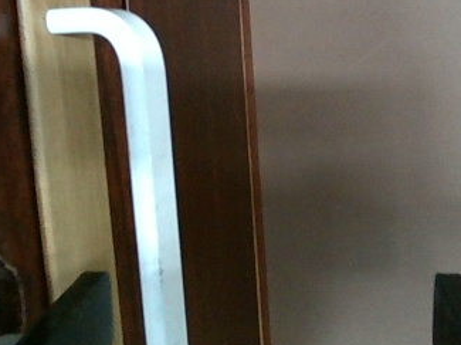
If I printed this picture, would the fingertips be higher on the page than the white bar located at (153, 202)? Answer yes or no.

No.

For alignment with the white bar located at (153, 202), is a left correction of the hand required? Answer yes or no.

Yes.

